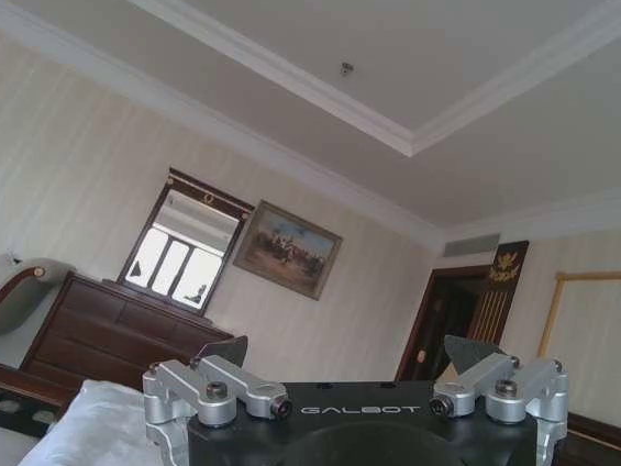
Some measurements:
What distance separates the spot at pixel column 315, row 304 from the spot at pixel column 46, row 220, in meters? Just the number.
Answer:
2.18
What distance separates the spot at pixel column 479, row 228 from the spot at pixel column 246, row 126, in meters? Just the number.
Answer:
2.14
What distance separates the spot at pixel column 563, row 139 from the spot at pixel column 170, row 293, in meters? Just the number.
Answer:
2.85
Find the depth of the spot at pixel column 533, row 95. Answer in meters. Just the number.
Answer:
2.08
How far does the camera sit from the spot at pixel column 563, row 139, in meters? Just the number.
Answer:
2.30
